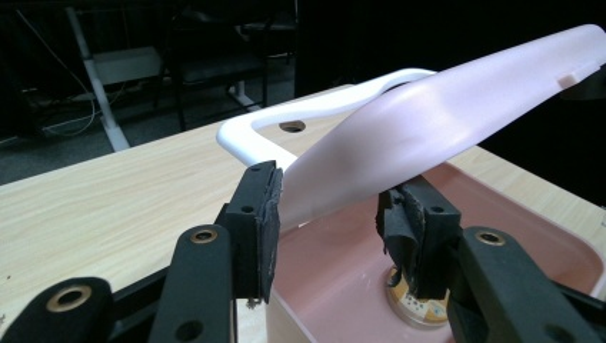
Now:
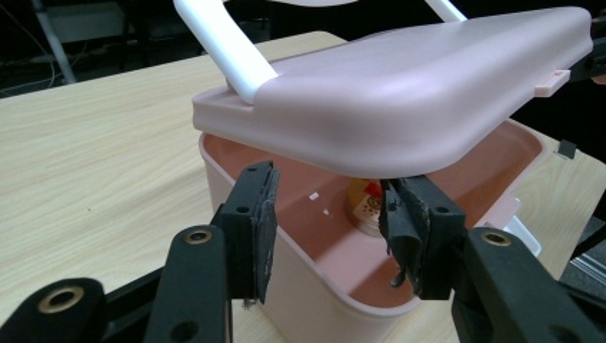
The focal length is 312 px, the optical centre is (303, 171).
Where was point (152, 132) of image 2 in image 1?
[195, 204]
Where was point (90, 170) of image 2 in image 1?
[140, 248]
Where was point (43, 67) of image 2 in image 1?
[85, 105]
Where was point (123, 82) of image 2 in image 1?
[167, 147]
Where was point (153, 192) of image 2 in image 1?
hidden
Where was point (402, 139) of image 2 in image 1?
moved
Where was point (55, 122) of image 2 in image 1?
[106, 193]
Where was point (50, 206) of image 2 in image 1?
hidden
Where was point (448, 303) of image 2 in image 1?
out of view
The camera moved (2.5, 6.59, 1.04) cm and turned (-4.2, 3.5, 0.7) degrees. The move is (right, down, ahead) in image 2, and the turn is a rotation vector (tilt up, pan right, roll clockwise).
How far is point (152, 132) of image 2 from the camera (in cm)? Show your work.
Match in image 1: (195, 204)
Lens distortion: small
Corrected for the turn = (195, 204) rotated by (4.2, -3.5, -0.7) degrees = (174, 183)
Shift in y = 183 - 132 = 51 px
Pixels from centre = 183 - 171 = 12 px
Depth = (focal length * move down - pixels from centre * move ahead) / shift = (312 * 6.59 - 12 * 1.04) / 51 = (2056.08 - 12.48) / 51 = 2043.6 / 51 = 40.1 cm
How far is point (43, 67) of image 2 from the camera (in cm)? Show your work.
Match in image 1: (85, 105)
Lens distortion: small
Corrected for the turn = (85, 105) rotated by (4.2, -3.5, -0.7) degrees = (50, 80)
Shift in y = 80 - 67 = 13 px
Pixels from centre = 80 - 171 = -91 px
Depth = (focal length * move down - pixels from centre * move ahead) / shift = (312 * 6.59 - (-91) * 1.04) / 13 = (2056.08 - (-94.64)) / 13 = 2150.72 / 13 = 165.4 cm
